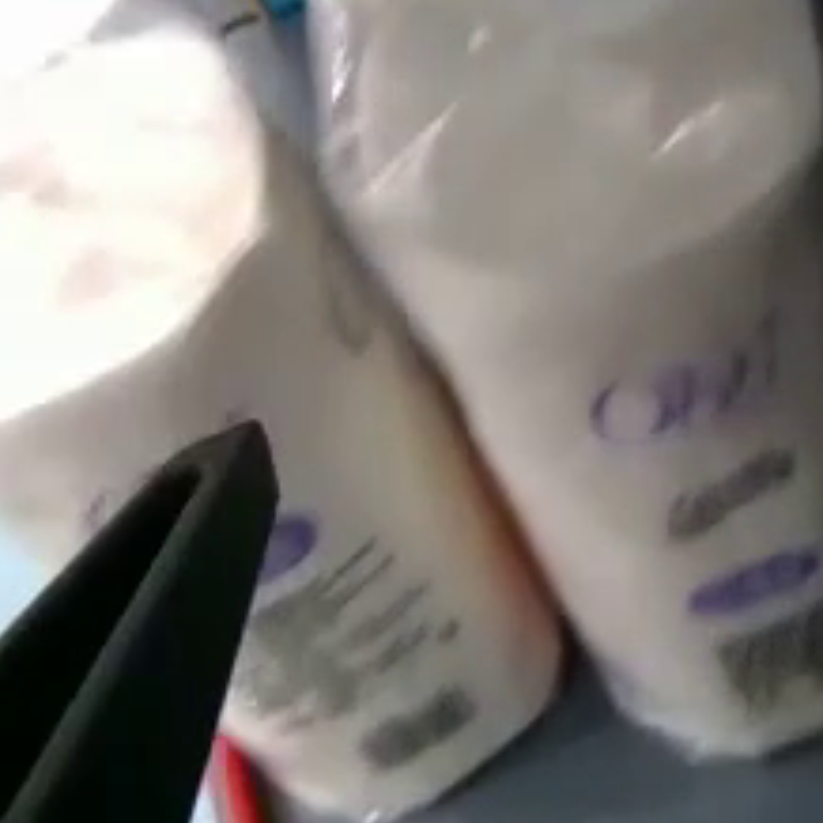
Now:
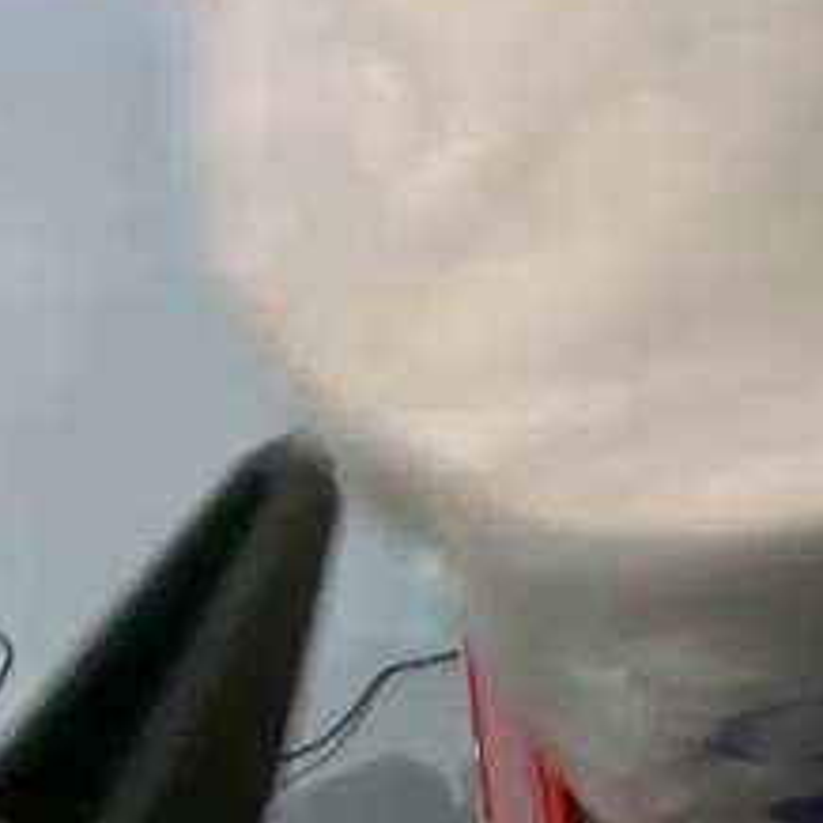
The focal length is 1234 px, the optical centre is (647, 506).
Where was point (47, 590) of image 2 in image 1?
out of view
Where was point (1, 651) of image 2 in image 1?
out of view
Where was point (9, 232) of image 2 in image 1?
out of view
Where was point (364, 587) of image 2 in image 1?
hidden
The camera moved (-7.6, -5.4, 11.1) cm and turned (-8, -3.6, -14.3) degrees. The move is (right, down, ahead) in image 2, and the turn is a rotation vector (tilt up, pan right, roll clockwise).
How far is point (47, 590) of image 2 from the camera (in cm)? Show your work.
Match in image 1: out of view, so can't triangulate
Depth ~ 125.4 cm
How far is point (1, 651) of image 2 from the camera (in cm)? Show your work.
Match in image 1: out of view, so can't triangulate
Depth ~ 123.2 cm
